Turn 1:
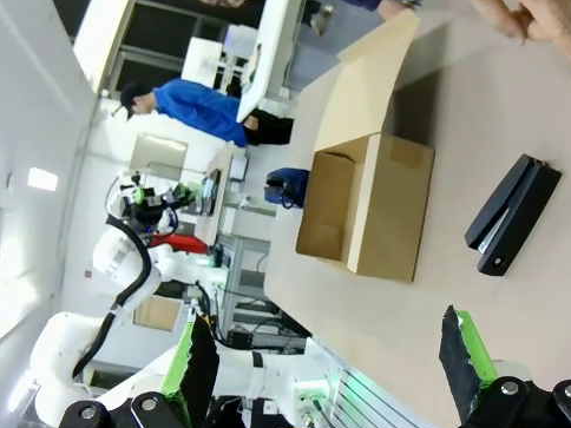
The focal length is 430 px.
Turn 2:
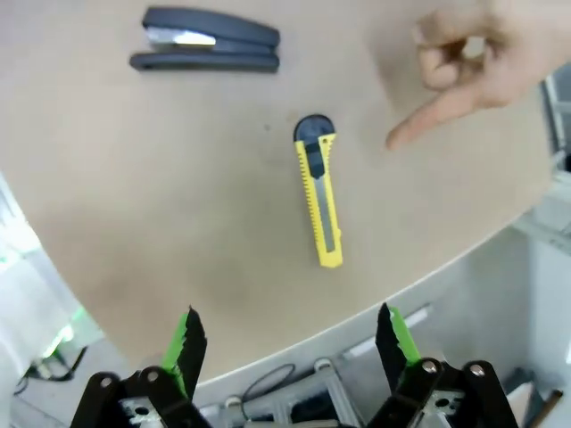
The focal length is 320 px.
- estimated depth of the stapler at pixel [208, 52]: 0.221 m
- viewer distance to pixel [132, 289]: 0.297 m
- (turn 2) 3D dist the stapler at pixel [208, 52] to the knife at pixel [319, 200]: 0.161 m
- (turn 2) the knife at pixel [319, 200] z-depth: 0.295 m
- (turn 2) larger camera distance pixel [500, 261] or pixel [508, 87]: pixel [500, 261]
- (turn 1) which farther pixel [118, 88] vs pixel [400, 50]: pixel [118, 88]
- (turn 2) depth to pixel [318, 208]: 0.297 m
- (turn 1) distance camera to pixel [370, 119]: 0.561 m
